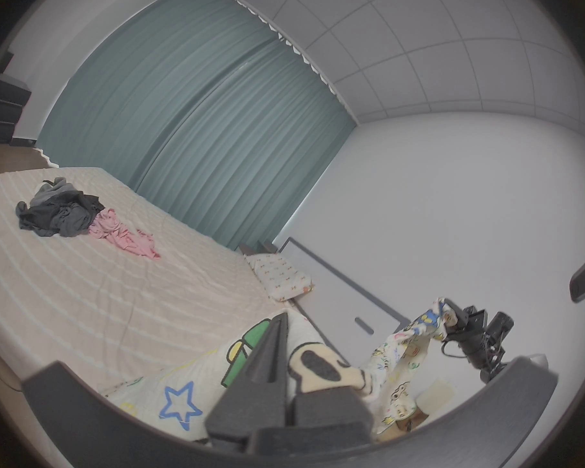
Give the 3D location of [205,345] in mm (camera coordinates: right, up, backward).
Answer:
(-284, -368, -448)

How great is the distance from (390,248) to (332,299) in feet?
1.81

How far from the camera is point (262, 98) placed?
1.53m

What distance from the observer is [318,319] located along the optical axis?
1.15 metres

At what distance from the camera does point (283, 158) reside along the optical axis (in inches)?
74.59

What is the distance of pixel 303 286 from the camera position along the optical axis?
1306mm

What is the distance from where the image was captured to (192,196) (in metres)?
1.54

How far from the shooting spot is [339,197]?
1.73 meters

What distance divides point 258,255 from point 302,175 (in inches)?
46.28

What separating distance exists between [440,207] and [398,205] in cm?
32.6

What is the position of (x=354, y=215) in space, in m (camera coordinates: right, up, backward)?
(0.562, 0.167, -1.458)

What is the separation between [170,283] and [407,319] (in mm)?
1200

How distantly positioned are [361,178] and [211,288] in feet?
5.46

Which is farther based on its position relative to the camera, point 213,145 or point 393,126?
point 393,126

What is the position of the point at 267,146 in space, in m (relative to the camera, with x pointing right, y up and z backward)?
(-0.281, 1.003, -1.751)

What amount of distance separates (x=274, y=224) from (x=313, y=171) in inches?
34.86

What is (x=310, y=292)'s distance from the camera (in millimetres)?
1339

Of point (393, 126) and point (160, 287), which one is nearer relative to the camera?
point (160, 287)

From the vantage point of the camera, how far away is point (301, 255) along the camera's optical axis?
165.6cm

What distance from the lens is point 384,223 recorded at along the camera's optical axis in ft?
3.96

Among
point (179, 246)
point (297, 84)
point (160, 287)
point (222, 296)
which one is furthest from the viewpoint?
point (297, 84)

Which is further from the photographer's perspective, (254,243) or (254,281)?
(254,243)

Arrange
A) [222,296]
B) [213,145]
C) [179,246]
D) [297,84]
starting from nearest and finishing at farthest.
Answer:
1. [222,296]
2. [179,246]
3. [213,145]
4. [297,84]
